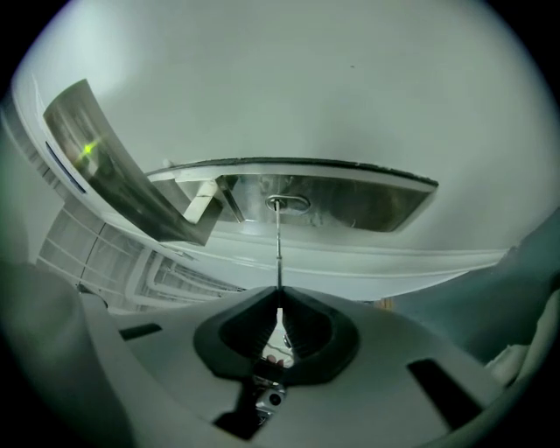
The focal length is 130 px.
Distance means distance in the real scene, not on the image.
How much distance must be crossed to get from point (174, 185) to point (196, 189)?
0.108ft

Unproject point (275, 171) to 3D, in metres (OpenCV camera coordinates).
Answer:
(-0.004, -0.035, 0.086)

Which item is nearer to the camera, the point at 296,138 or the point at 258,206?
the point at 296,138

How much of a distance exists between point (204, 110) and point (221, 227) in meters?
0.166

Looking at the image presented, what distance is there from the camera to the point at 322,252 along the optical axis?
0.209 m

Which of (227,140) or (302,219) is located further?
(302,219)

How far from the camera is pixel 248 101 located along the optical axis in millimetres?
57

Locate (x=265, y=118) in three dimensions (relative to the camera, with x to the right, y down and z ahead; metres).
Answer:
(-0.009, -0.061, 0.065)

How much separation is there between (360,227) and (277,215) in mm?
85

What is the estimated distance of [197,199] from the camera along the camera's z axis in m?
0.107

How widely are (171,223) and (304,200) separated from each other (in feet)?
0.316

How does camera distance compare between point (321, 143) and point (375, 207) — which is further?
point (375, 207)

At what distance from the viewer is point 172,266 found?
117.6cm

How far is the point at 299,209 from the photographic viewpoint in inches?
4.34

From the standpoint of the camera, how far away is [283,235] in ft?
0.625

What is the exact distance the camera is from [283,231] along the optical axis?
0.178 m

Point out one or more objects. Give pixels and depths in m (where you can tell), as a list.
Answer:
- lock plate (350, 199): 0.095 m
- thin key (279, 263)
- keyhole (283, 205): 0.109 m

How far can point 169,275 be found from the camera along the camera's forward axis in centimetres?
117.9
